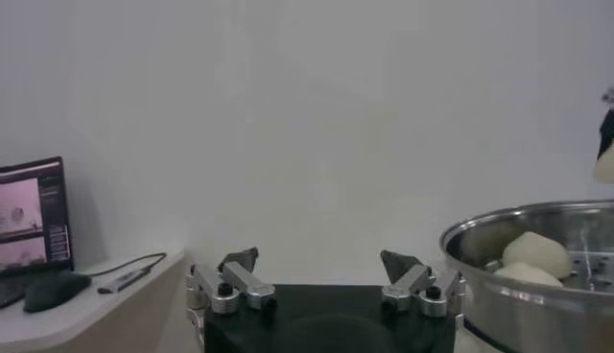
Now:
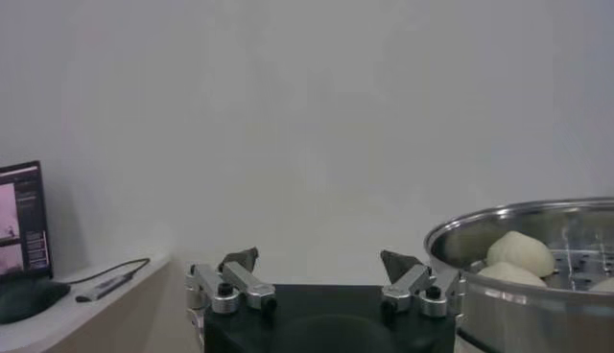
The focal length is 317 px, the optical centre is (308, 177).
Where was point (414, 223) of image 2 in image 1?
[428, 223]
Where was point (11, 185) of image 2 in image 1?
[35, 180]
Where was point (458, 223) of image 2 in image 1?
[473, 223]
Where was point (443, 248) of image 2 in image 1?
[459, 248]
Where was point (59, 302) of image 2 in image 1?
[82, 294]
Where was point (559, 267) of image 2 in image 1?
[577, 268]
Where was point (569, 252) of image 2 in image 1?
[588, 254]
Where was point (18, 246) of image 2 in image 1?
[41, 238]
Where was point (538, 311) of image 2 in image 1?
[556, 311]
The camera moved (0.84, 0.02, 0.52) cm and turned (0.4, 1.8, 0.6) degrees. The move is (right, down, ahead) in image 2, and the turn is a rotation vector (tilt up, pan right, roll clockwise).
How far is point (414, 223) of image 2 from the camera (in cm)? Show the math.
Match in image 1: (428, 223)
Lens distortion: small
Corrected for the turn = (428, 223) rotated by (-0.4, -1.8, -0.6) degrees = (417, 224)
Disparity in x = 417 − 414 = 3 px, too small to triangulate
Depth ≈ 66.8 cm
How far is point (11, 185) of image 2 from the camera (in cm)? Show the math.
Match in image 1: (35, 180)
Lens distortion: small
Corrected for the turn = (35, 180) rotated by (-0.4, -1.8, -0.6) degrees = (17, 185)
Disparity in x = 17 − 11 = 6 px, too small to triangulate
Depth ≈ 66.4 cm
